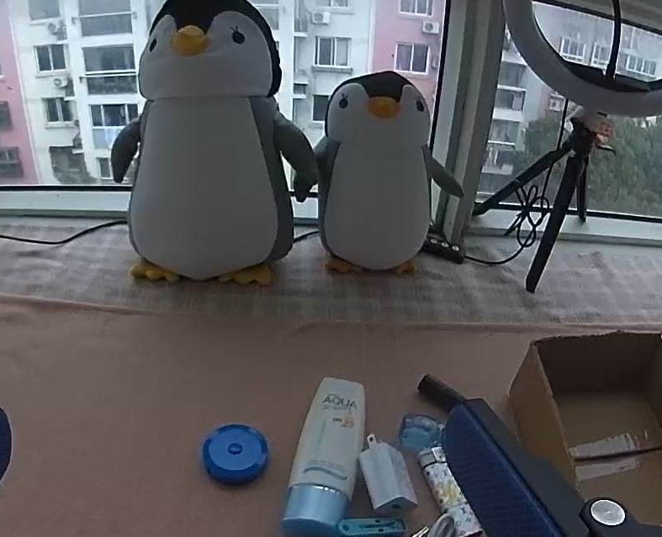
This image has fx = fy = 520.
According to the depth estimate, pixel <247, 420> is 39.7 cm from the camera.
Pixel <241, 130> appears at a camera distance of 46.9 cm.
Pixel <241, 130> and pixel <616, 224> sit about 56.3 cm from each other.
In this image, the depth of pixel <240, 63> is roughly 44.2 cm.
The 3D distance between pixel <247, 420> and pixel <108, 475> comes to 11.8 cm.
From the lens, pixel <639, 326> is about 53.4 cm away.
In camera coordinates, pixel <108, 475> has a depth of 33.6 cm.
